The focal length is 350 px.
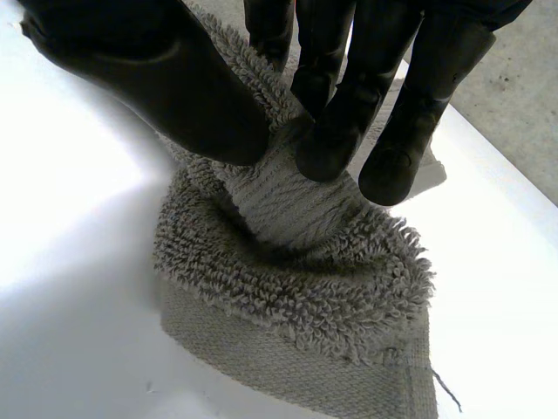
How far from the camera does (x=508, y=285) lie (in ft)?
1.091

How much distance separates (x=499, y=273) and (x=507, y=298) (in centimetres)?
2.5

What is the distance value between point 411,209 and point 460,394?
159mm

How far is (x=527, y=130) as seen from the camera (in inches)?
20.43

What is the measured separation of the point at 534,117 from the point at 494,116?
0.051 m

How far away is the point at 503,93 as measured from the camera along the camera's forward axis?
52.6 cm

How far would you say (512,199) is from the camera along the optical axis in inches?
17.90

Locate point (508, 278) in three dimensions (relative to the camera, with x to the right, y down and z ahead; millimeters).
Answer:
(232, 71, 339)

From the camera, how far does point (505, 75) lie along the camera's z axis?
51.8 cm

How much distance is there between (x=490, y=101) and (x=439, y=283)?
1.288 ft

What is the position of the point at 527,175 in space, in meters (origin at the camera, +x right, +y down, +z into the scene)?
(0.395, -0.050, 0.533)

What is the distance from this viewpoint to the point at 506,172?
0.507 m

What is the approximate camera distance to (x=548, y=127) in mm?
502

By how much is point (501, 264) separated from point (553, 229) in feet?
0.601

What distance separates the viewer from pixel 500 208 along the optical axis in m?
0.421

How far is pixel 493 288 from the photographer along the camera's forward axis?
12.53 inches

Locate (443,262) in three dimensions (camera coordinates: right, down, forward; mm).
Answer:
(151, 50, 309)
